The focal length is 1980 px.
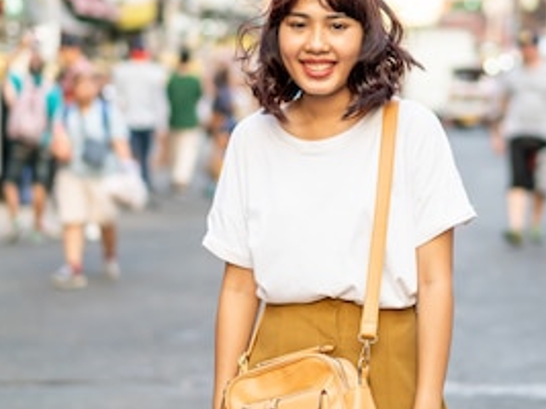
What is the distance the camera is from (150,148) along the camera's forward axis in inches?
918

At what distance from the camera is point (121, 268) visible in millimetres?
15683

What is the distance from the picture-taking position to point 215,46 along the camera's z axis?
5422cm

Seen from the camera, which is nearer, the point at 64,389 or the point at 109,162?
the point at 64,389

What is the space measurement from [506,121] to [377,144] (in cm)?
1376

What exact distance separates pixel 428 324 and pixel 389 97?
44 centimetres

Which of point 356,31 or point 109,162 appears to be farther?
point 109,162

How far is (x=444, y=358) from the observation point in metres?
3.73

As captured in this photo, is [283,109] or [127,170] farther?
[127,170]

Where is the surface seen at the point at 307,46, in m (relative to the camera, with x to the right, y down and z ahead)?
(0.07, -0.30, 3.71)

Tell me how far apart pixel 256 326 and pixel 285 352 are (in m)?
0.17

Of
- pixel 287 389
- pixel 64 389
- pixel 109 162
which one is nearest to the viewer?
pixel 287 389

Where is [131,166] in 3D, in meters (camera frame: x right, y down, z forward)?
(-1.04, -0.28, 14.59)

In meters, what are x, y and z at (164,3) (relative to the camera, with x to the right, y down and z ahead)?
(-3.33, -6.18, 60.66)

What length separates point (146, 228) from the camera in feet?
66.0

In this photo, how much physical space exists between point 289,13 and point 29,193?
64.0 ft

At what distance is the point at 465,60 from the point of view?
206 feet

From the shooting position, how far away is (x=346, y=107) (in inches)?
149

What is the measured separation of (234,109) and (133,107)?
519 centimetres

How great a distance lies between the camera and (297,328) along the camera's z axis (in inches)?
147

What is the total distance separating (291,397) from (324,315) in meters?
0.23

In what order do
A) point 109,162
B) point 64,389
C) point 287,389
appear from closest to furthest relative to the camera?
point 287,389
point 64,389
point 109,162

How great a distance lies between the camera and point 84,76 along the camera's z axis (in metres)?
14.6
